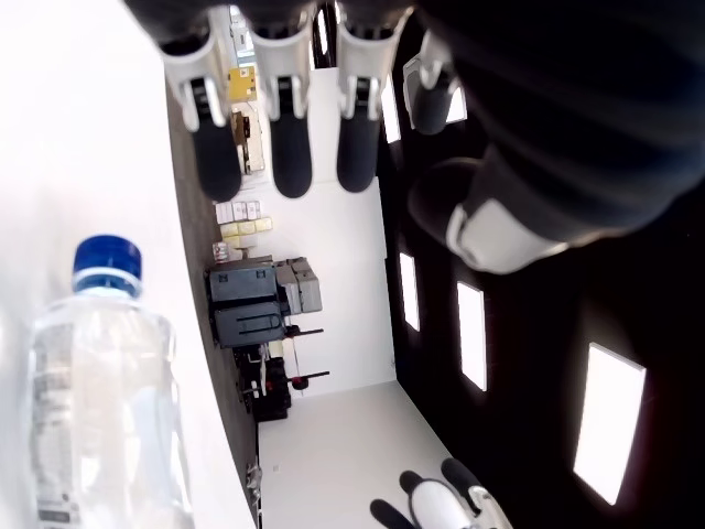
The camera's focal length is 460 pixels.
Depth comparison between the spot at pixel [74, 196] and the bottle located at [98, 396]: which is farther?
The spot at pixel [74, 196].
In this picture, how far from the camera is the spot at pixel [609, 472]?
Around 241.2 centimeters.
the spot at pixel [80, 154] further than 10 centimeters from cam
Return a boolean.
True
What's the range from the camera to the spot at pixel [97, 104]?
Around 24.0 centimeters.
Given 30 centimeters, is the spot at pixel [132, 246] nearer the camera than that? Return a boolean.
True
How far into the scene is the spot at pixel [643, 407], counting from the camera?
Around 219.3 centimeters.
In this picture, how far from the camera is the spot at pixel [12, 379]?
Around 11.8 centimeters.
